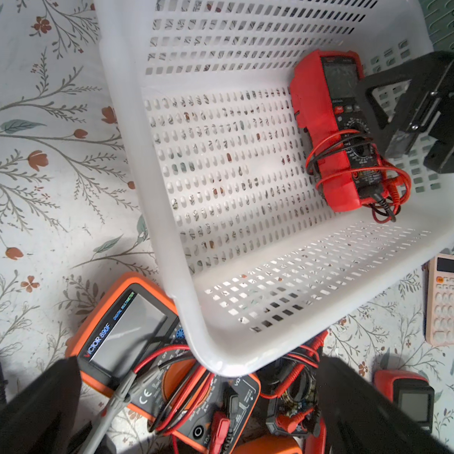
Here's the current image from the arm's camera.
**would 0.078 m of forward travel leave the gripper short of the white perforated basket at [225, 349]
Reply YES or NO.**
NO.

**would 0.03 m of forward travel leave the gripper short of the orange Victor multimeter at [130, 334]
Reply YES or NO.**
YES.

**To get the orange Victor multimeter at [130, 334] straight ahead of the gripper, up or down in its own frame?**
Down.

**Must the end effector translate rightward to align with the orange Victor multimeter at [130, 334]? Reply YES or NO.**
NO.

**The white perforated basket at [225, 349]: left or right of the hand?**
right

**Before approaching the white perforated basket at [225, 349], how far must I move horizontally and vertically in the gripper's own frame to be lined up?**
Right 0.019 m, down 0.048 m.

